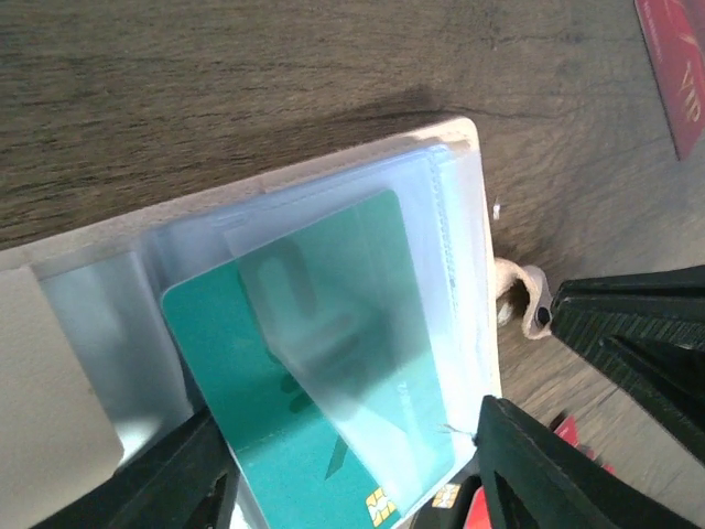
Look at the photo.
> Tallying items from right to left across the image, does the red VIP card at (672, 22) get tallied before the teal card at (302, 336)?
1) yes
2) no
1)
> Interpolating halfway from the teal card at (302, 336) toward the red VIP card at (672, 22), is the new point to the left or right of where you started?
1) left
2) right
2)
